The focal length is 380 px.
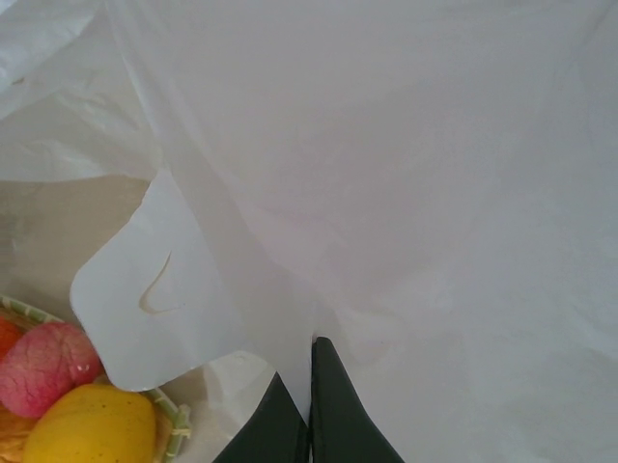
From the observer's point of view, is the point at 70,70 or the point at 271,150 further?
the point at 70,70

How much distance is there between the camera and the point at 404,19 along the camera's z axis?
26.2cm

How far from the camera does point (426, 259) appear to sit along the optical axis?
0.839ft

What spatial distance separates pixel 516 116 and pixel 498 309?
13.2cm

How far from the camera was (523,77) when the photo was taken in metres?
0.259

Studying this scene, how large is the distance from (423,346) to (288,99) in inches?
7.54

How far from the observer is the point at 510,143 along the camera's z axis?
258 mm

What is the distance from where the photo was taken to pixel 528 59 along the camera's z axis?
0.847 feet

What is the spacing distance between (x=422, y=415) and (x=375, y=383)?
0.124 feet

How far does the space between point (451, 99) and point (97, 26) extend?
0.863ft

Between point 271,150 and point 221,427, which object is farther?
point 221,427

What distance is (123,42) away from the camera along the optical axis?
0.273 m

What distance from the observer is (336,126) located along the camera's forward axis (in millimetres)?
263

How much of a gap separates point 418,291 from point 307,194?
99mm

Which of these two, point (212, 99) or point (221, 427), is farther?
point (221, 427)

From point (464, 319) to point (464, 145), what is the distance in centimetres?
11.8

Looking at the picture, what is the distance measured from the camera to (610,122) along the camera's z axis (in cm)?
24.9

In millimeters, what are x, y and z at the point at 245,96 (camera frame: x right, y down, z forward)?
(-42, -92, 264)

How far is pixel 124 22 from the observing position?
273 millimetres

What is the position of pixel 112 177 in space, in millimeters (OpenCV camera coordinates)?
(-172, -45, 335)

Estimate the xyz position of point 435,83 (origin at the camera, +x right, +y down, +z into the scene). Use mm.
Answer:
(89, -102, 263)
